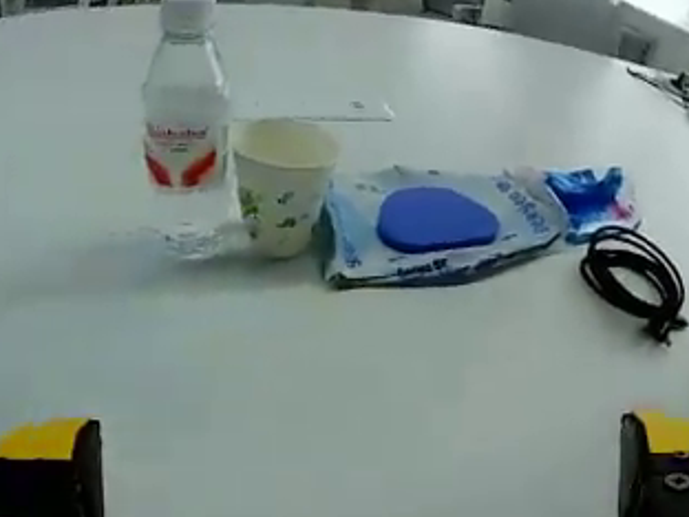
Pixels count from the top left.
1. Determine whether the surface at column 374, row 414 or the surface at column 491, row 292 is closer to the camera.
In the comparison between the surface at column 374, row 414 and the surface at column 491, row 292, the closer to the camera is the surface at column 374, row 414.
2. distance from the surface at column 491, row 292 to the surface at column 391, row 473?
The distance from the surface at column 491, row 292 to the surface at column 391, row 473 is 166 mm.
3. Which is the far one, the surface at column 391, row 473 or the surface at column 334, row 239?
Of the surface at column 391, row 473 and the surface at column 334, row 239, the more remote from the camera is the surface at column 334, row 239.
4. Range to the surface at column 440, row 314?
The estimated depth of the surface at column 440, row 314 from the camera is 313 mm.
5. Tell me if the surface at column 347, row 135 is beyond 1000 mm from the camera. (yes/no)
no
